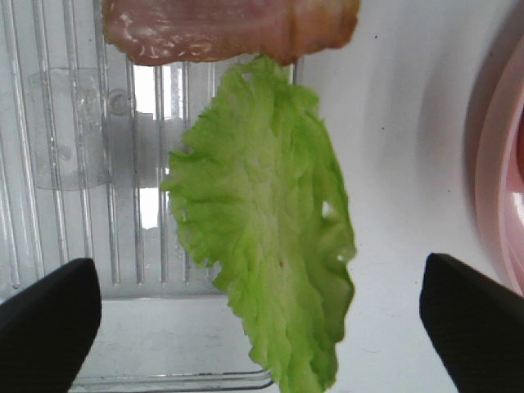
[request] If the pink plate located at column 499, row 183 swapped spots with whatever lies at the centre of the frame, would the pink plate located at column 499, row 183 head right or left?
[reply] left
[request] If you kept only the pixel columns with index above width / 2, would the pink plate located at column 499, row 183 still be visible?
[reply] yes
